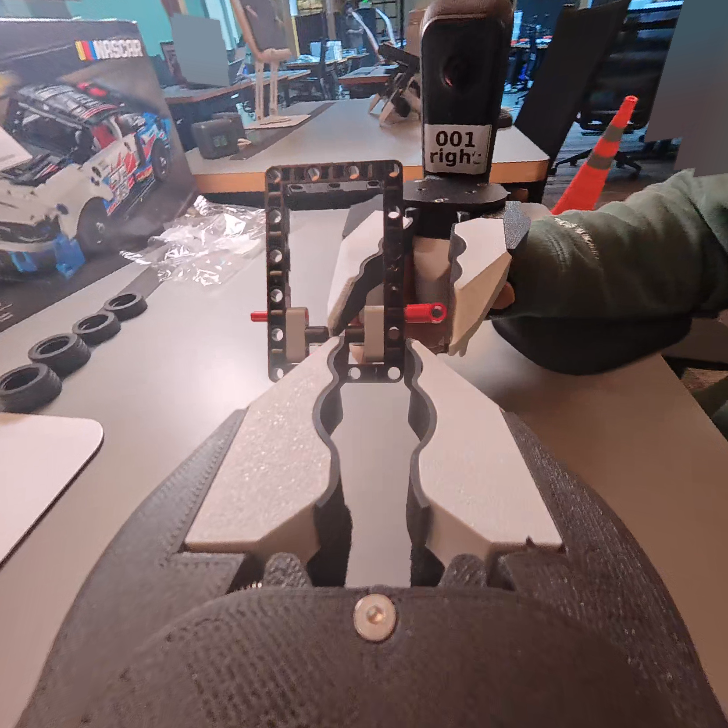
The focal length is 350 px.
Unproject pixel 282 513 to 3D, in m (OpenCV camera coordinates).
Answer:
(-0.016, 0.029, 0.068)

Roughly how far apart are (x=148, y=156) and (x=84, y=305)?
0.250 meters

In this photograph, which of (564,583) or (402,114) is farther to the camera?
(402,114)

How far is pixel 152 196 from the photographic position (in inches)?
22.36

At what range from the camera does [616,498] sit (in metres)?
0.217

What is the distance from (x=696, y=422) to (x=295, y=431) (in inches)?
12.40

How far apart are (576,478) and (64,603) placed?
0.899 ft

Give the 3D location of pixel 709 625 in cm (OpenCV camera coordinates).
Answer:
(17.2, 13.1, 16.4)

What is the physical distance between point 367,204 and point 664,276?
271mm

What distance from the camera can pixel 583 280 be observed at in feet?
0.956

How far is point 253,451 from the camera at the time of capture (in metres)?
0.083

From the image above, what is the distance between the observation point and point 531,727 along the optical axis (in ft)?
0.126

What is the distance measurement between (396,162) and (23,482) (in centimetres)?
33.2

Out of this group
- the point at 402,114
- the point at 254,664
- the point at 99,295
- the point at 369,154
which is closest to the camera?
the point at 254,664

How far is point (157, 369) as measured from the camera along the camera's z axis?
0.355 metres

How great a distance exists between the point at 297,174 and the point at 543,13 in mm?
6938

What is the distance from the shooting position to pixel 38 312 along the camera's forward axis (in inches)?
18.12

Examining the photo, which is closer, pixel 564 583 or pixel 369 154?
pixel 564 583

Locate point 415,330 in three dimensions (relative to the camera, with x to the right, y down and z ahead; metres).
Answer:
(0.024, -0.015, 0.160)

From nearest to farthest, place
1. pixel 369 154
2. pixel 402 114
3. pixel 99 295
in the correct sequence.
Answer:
pixel 99 295
pixel 369 154
pixel 402 114

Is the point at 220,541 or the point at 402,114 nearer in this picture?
the point at 220,541

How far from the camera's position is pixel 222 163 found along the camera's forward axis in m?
0.734

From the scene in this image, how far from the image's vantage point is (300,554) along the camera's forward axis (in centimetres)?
7.0
